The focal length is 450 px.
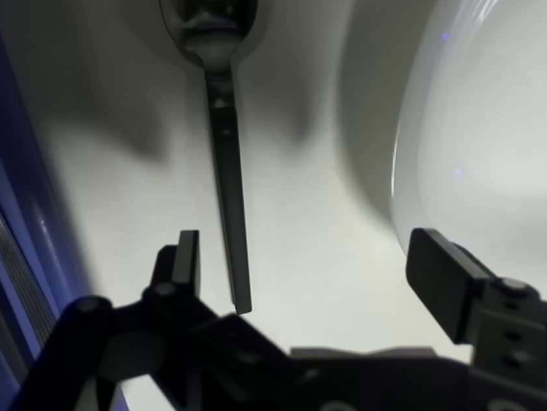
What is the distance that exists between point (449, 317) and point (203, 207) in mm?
121

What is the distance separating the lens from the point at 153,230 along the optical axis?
0.218m

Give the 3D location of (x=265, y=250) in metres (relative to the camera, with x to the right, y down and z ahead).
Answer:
(-0.005, 0.024, 0.240)

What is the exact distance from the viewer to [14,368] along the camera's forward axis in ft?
0.719

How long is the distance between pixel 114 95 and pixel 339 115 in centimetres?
10.5

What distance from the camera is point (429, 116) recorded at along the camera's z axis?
231mm

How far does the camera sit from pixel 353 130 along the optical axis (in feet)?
0.735

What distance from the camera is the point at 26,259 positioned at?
0.199 metres

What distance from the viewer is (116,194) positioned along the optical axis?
20.5 centimetres

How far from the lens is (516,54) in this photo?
0.747 ft

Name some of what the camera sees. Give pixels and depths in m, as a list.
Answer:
- spoon (231, 177): 0.211 m

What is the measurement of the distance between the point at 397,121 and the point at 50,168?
0.546 feet

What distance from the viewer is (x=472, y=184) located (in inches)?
9.98

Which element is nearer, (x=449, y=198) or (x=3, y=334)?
(x=3, y=334)

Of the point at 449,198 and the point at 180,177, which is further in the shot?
the point at 449,198

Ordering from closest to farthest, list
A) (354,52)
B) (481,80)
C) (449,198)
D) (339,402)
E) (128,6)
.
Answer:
(339,402) < (128,6) < (354,52) < (481,80) < (449,198)

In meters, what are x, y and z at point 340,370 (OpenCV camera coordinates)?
(0.013, 0.032, 0.089)

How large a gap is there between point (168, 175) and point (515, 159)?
182 millimetres
